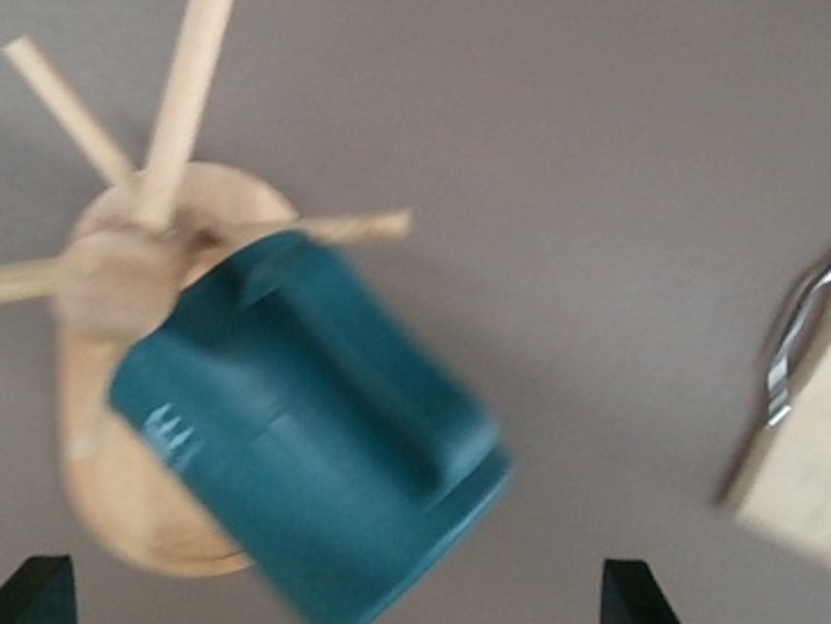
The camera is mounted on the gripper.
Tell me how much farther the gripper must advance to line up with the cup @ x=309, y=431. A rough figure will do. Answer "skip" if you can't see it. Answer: About 7 centimeters, forward only.
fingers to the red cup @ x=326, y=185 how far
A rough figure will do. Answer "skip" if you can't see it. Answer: skip
